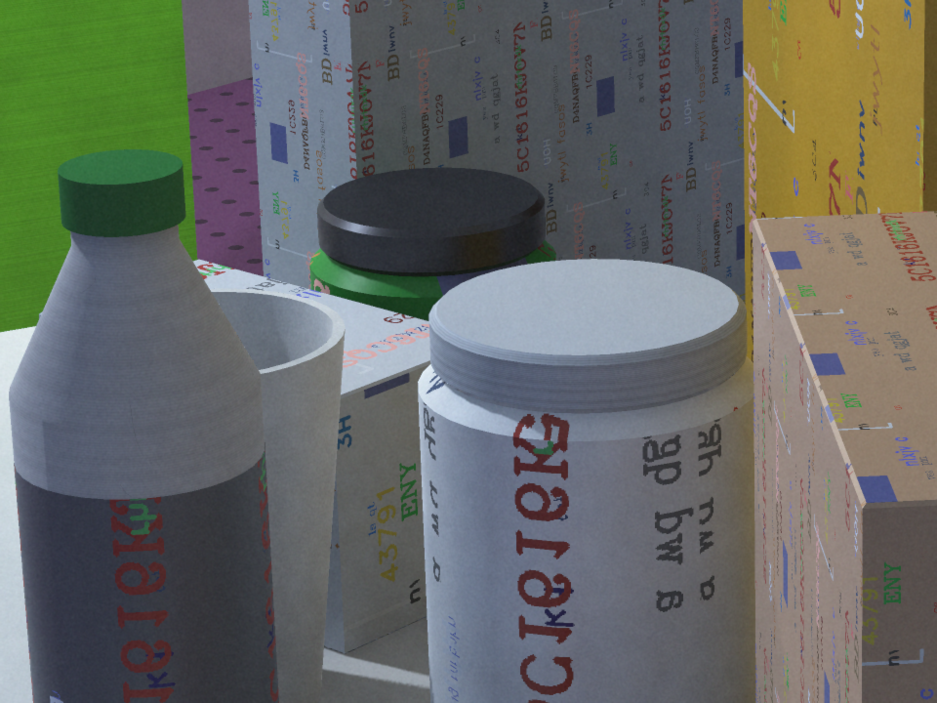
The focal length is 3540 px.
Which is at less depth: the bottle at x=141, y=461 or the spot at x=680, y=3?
bottle at x=141, y=461
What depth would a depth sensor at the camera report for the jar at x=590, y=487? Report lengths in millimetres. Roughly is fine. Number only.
854
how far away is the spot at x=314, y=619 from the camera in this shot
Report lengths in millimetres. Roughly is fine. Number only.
976
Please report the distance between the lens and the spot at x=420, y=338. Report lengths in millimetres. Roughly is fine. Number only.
1042
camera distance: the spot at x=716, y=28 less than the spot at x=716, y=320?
no
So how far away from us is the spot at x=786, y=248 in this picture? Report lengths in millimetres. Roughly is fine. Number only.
768
